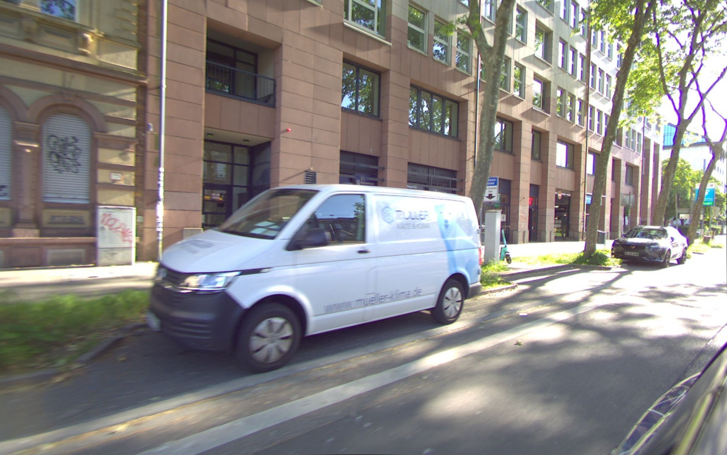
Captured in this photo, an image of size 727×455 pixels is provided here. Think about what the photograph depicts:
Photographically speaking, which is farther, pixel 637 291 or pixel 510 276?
pixel 510 276

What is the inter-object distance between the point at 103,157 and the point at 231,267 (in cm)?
827

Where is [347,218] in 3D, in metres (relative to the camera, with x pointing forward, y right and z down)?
(4.86, -0.14, -0.06)

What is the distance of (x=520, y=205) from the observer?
2413cm

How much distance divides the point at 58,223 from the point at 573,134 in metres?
30.0

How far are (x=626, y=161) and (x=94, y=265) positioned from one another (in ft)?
135

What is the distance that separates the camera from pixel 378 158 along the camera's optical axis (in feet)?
53.2

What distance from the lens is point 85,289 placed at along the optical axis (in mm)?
6539

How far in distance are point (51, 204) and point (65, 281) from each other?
10.1 feet

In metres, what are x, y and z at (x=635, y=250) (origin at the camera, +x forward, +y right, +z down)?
(14.40, 10.62, 1.02)

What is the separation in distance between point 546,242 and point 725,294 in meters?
15.4

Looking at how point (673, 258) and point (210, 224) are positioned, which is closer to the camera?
point (210, 224)

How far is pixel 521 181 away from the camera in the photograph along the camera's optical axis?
22952 mm

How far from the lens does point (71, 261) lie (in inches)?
359

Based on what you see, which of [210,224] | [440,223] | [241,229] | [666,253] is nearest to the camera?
[241,229]

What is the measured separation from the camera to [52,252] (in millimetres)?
8911

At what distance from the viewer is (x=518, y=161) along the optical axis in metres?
23.1

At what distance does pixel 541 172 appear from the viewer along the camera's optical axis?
25.4 meters

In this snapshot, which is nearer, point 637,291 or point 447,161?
point 637,291

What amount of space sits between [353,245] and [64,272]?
7.26 m

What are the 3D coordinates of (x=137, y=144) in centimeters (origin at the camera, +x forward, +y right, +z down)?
(1015, -597, -204)

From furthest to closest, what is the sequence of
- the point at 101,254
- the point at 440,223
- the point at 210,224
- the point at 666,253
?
the point at 666,253, the point at 101,254, the point at 440,223, the point at 210,224

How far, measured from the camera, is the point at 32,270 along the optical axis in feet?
26.8
